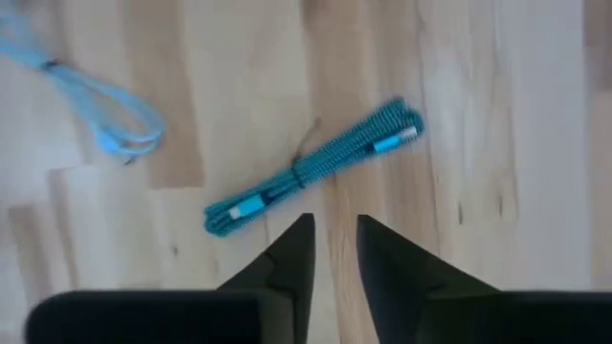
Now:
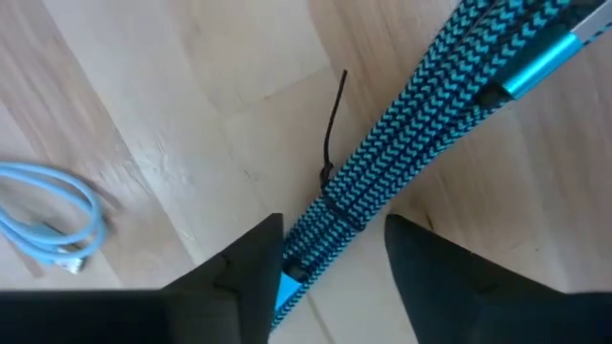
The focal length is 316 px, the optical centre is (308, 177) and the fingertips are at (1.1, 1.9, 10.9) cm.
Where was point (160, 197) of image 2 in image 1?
[200, 132]
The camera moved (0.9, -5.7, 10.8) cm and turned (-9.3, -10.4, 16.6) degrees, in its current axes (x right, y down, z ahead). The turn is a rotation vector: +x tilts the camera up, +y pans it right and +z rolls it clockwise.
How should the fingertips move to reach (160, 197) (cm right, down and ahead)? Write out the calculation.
In image 1: (200, 132)
Lens distortion: small
Without the rotation = (200, 132) rotated by (9.3, 10.4, -16.6) degrees = (243, 107)
Disparity in y = 107 − 197 = -90 px
Pixels from centre = 107 − 177 = -70 px
Depth = (focal length × move down − pixels from centre × move ahead) / disparity = (316 × (-5.7) − (-70) × 10.8) / (-90) = (-1801.2 − (-756)) / (-90) = -1045.2 / (-90) = 11.6 cm
Right of the camera = (x − centre x) × depth / focal length = (160 − 308) × 11.6 / 316 = -5.4 cm
Down from the camera = (y − centre y) × depth / focal length = (197 − 177) × 11.6 / 316 = 0.7 cm
Offset = (right, down, depth) − fingertips = (-5.4, 0.7, 11.6) − (1.1, 1.9, 10.9) = (-6.5, -1.2, 0.7) cm
Is that point where the fingertips would close? no
